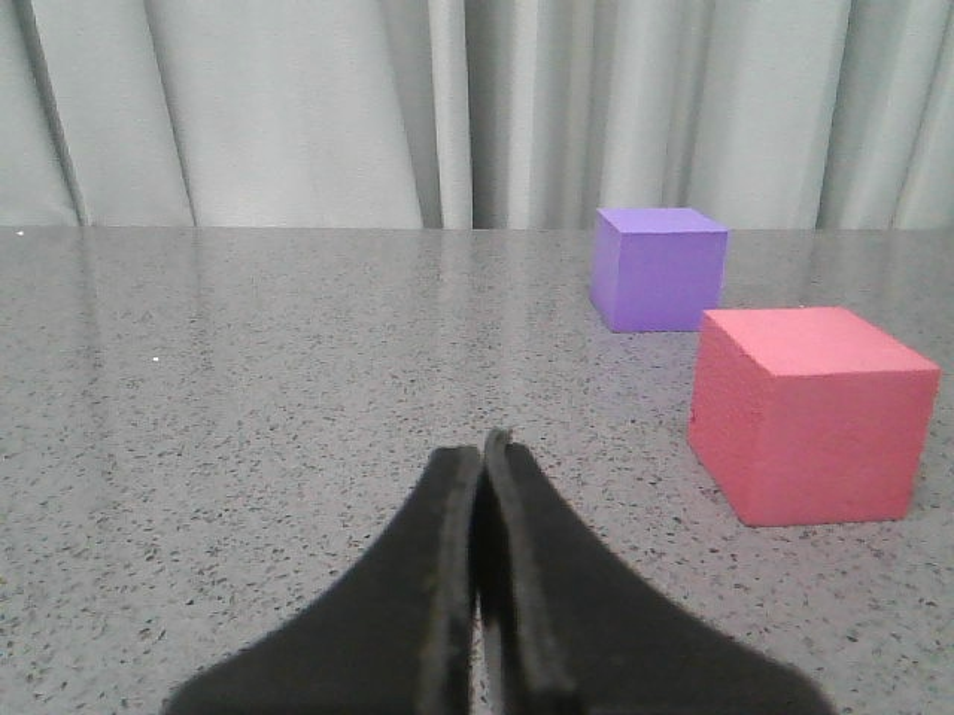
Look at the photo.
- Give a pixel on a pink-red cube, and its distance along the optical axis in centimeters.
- (808, 413), 24 cm
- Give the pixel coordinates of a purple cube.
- (656, 267)
